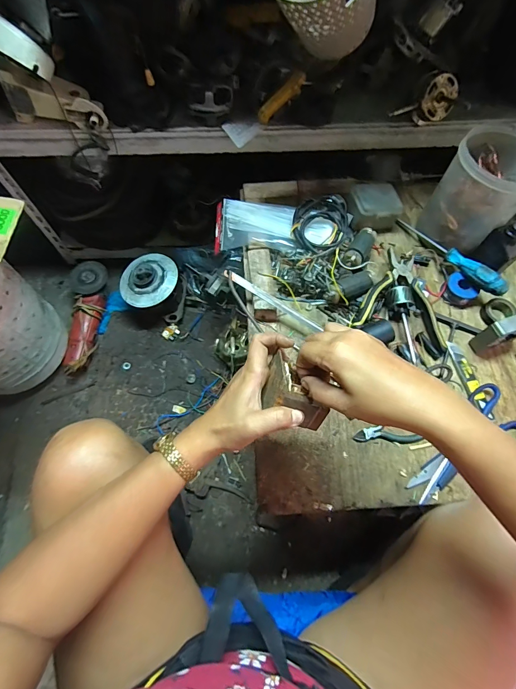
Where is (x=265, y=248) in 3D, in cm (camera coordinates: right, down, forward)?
(1.5, -17.5, 61.5)

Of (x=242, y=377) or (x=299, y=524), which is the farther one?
(x=299, y=524)

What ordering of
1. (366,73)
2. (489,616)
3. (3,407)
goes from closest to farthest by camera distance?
1. (489,616)
2. (366,73)
3. (3,407)

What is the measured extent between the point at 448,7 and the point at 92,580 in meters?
0.941

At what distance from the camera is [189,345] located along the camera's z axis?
92.2 centimetres

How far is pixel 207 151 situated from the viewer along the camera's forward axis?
0.678 m

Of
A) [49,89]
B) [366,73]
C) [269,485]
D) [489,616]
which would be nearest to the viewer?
[489,616]

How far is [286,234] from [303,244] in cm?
4.5

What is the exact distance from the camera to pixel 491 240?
583 mm

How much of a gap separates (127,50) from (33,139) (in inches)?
10.54

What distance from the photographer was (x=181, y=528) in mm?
746

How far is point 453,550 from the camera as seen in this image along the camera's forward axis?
15.14 inches

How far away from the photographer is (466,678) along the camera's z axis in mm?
360

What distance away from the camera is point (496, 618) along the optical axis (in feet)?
1.140

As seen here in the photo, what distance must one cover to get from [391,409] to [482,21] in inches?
30.37

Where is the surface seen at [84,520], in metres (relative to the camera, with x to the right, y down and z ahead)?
(-0.158, 0.159, 0.318)

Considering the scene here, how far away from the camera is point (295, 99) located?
0.606 metres

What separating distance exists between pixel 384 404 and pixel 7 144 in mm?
852

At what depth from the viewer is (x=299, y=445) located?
514mm

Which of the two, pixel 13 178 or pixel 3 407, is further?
pixel 3 407

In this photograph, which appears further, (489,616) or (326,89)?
(326,89)

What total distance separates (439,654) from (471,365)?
15.17 inches

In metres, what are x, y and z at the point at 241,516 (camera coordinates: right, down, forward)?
(-0.035, 0.380, 0.777)
